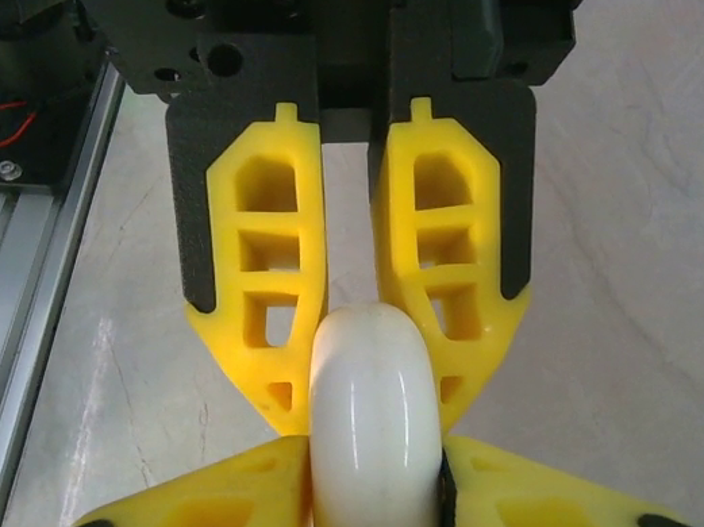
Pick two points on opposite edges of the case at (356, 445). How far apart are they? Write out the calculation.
Real size ≈ 2.0 cm
Edge pixels: (309, 447), (440, 442)
Size in the image = √((440 - 309)² + (447 - 442)²) = 131 px
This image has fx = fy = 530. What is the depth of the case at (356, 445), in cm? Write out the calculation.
Distance = focal length × real size / size in the image = 530 × 2.0 / 131 = 8.1 cm
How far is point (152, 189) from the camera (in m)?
0.373
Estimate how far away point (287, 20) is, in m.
0.096
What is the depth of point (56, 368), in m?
0.303
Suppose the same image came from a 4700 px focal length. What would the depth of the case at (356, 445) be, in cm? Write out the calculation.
Distance = focal length × real size / size in the image = 4700 × 2.0 / 131 = 71.8 cm
